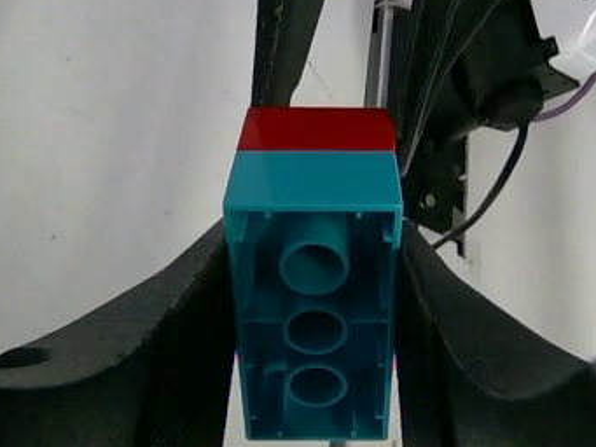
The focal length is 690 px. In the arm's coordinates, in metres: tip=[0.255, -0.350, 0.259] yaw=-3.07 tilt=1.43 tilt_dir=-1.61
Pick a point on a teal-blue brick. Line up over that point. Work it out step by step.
Teal-blue brick: pixel (313, 322)
Where the gripper would land: (13, 387)
Offset right in the picture: about -0.006 m, ignoring height (the point only appears right of the landing spot because of the viewpoint)
Offset up in the picture: about -0.023 m, ignoring height (the point only appears above the landing spot because of the viewpoint)
Picture right, in the arm's axes = (cos(yaw), sin(yaw)) = (cos(-3.07), sin(-3.07)) = (-0.997, -0.072)
Picture up, in the arm's axes = (-sin(yaw), cos(yaw)) = (0.072, -0.997)
Move = offset right * picture right + offset up * picture up = -0.006 * (-0.997, -0.072) + (-0.023) * (0.072, -0.997) = (0.004, 0.023) m
Goal = tip + move = (0.255, -0.350) + (0.004, 0.023) = (0.259, -0.327) m
Length of the move = sqrt(0.004^2 + 0.023^2) = 0.023 m
Lined up before the move (within 0.02 m)? 0.023 >= 0.02, so no
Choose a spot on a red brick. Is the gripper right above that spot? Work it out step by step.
Red brick: pixel (315, 133)
Where the gripper would land: (13, 387)
Offset right in the picture: about -0.013 m, ignoring height (the point only appears right of the landing spot because of the viewpoint)
Offset up in the picture: about 0.012 m
Picture right, in the arm's axes = (cos(yaw), sin(yaw)) = (cos(-3.07), sin(-3.07)) = (-0.997, -0.072)
Picture up, in the arm's axes = (-sin(yaw), cos(yaw)) = (0.072, -0.997)
Move = offset right * picture right + offset up * picture up = -0.013 * (-0.997, -0.072) + 0.012 * (0.072, -0.997) = (0.014, -0.011) m
Goal = tip + move = (0.255, -0.350) + (0.014, -0.011) = (0.269, -0.361) m
Length of the move = sqrt(0.014^2 + (-0.011)^2) = 0.018 m
Lined up (within 0.02 m)? 0.018 < 0.02, so yes
